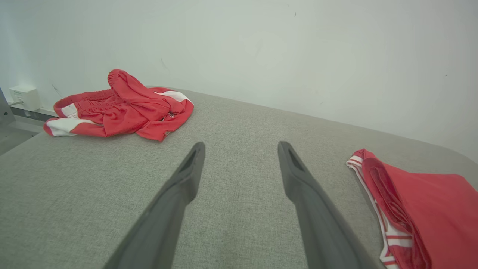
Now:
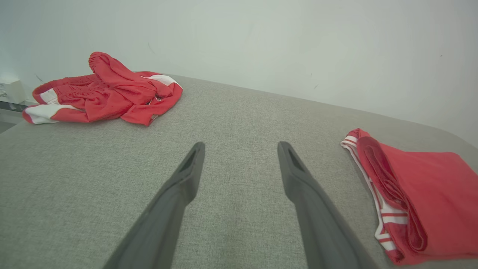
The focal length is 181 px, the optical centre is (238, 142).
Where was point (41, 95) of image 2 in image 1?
[62, 109]
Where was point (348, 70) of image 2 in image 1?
[353, 88]
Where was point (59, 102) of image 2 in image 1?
[79, 116]
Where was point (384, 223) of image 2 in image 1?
[388, 246]
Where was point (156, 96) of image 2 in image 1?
[169, 113]
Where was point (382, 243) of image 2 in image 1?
[387, 266]
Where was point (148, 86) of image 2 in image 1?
[162, 104]
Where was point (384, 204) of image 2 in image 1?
[389, 227]
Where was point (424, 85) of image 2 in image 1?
[429, 104]
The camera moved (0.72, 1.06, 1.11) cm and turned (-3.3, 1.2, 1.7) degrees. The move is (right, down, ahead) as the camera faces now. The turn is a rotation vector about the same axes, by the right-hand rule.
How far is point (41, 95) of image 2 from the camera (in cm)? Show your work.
In image 1: (62, 109)
Lens distortion: too large to triangulate
Estimated depth ≈ 24.5 cm
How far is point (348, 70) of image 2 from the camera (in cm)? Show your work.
In image 1: (353, 88)
Lens distortion: small
Without the rotation = (353, 88) rotated by (3.3, -1.2, -1.7) degrees = (348, 74)
Parallax in y = 74 - 70 = 4 px, too small to triangulate
Estimated depth ≈ 60.1 cm
